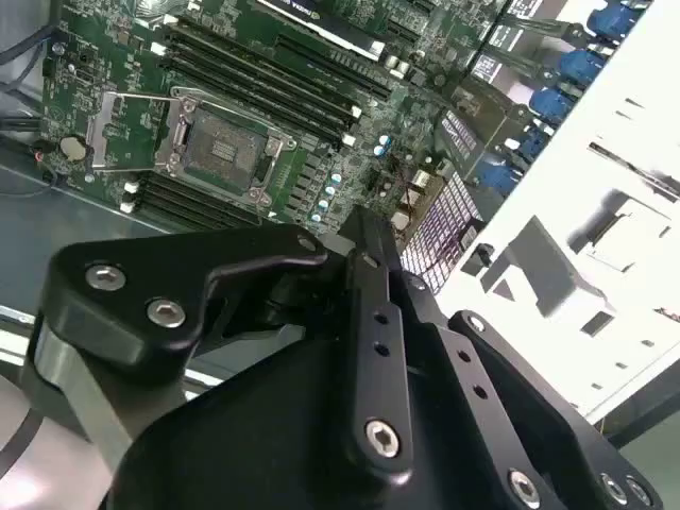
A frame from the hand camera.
the spot at [36, 163]/the spot at [563, 89] farther from lens = The spot at [36, 163]
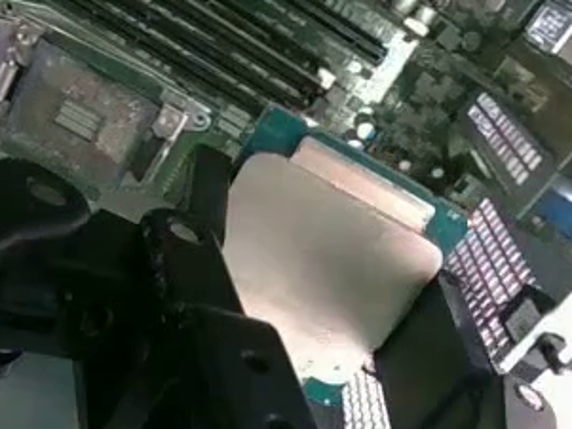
the spot at [46, 147]/the spot at [426, 253] farther from lens = The spot at [46, 147]
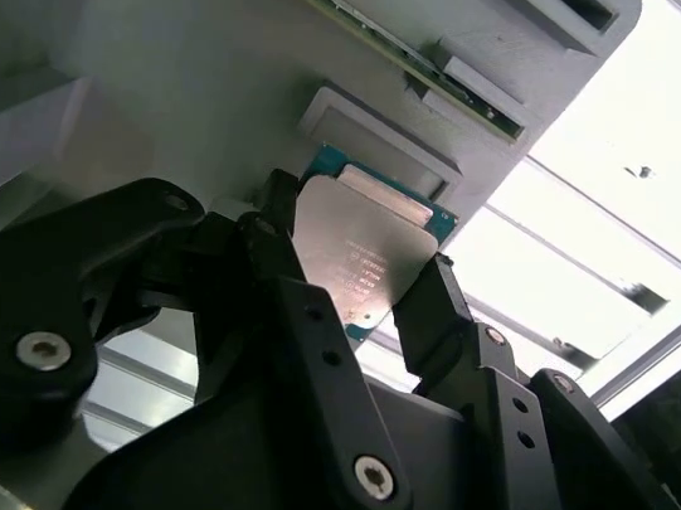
the spot at [49, 105]/the spot at [669, 122] farther from lens = The spot at [669, 122]
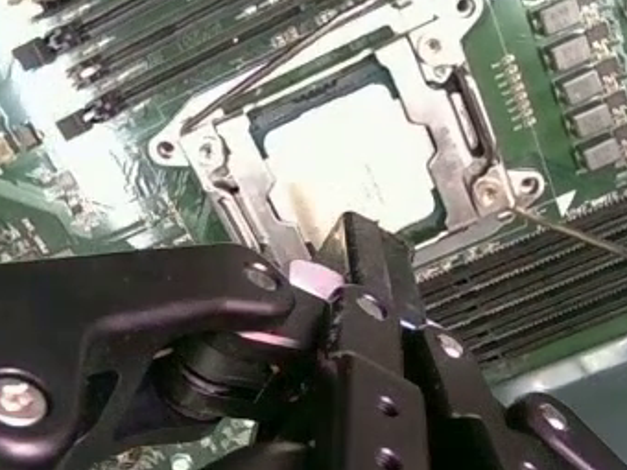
the spot at [264, 373]/the spot at [260, 467] farther from lens = The spot at [264, 373]
